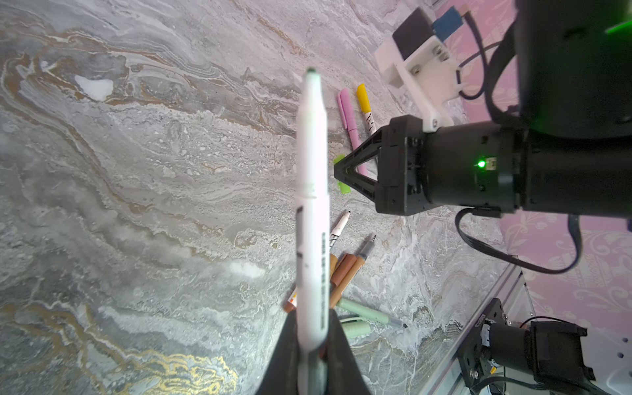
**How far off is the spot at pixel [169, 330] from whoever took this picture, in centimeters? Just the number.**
16.6

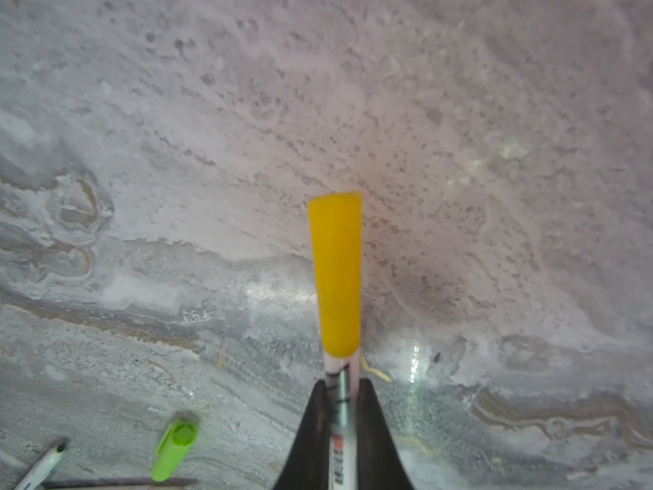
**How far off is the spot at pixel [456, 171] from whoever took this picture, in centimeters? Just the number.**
7.4

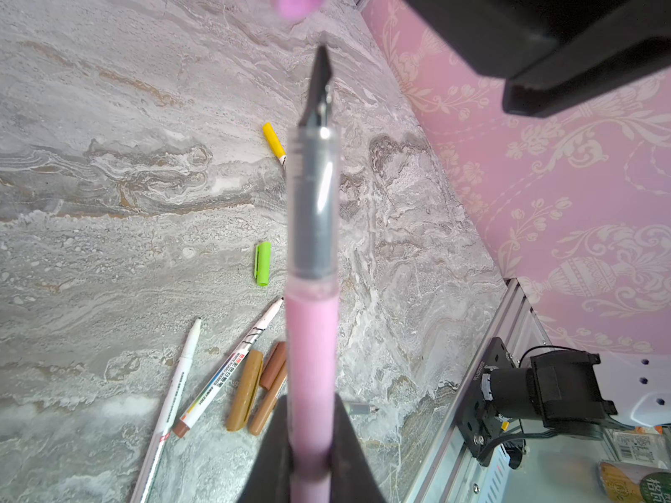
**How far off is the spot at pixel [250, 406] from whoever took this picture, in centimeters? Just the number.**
22.9

